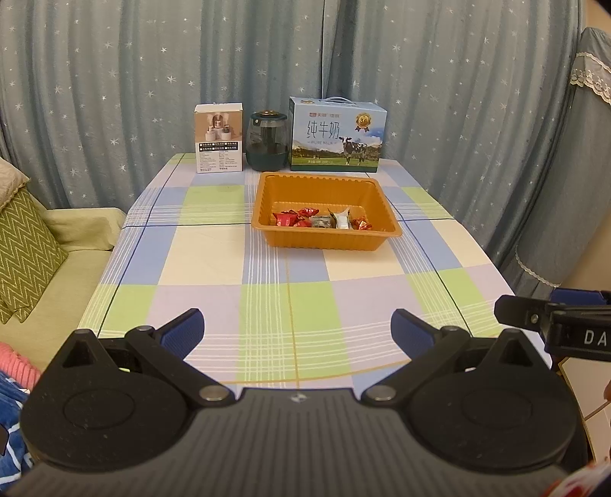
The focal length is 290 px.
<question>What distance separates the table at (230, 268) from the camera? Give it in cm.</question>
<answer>49 centimetres</answer>
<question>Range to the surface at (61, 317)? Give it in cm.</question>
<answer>67 centimetres</answer>
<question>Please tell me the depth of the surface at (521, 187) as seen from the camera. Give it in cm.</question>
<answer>115 centimetres</answer>
